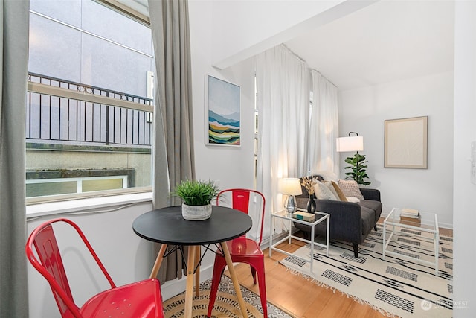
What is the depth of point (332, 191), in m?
2.98
